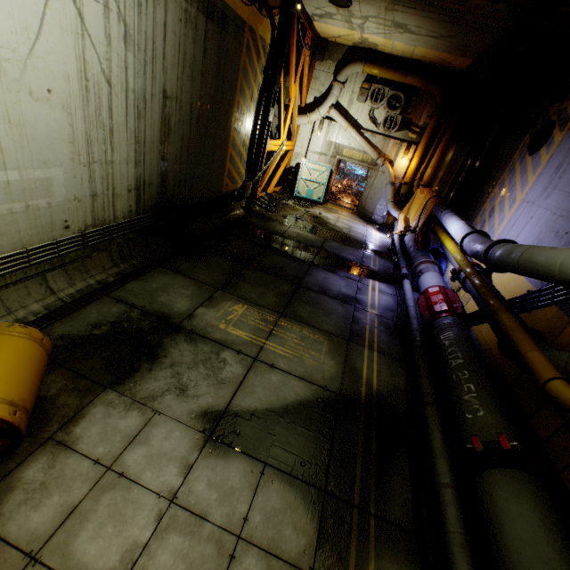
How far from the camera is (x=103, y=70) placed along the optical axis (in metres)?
4.37

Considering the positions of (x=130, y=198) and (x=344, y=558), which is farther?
(x=130, y=198)

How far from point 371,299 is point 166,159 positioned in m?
6.10

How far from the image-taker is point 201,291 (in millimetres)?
6059

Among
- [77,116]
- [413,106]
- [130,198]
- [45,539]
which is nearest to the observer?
[45,539]

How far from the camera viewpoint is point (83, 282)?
17.1 feet

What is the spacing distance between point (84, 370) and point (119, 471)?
60.0 inches

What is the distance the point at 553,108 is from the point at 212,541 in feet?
37.4

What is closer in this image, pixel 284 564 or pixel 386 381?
pixel 284 564

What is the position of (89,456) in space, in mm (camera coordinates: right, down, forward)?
(-2067, 1813, 3014)

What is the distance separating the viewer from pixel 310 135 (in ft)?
50.4

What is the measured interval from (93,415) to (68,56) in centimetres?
471

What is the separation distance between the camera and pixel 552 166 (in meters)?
6.54

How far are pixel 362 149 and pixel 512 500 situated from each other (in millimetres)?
14928

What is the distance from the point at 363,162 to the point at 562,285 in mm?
13432

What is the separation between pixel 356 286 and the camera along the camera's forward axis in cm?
821

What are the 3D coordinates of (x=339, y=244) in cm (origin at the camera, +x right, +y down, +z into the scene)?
(212, -157, 1101)

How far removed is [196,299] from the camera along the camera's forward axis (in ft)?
19.0

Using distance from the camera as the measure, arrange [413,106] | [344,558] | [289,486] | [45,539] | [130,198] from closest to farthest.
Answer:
[45,539] → [344,558] → [289,486] → [130,198] → [413,106]

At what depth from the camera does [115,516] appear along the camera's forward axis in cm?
266

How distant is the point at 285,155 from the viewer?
1612 centimetres

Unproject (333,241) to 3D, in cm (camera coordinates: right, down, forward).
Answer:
(189, -168, 1109)
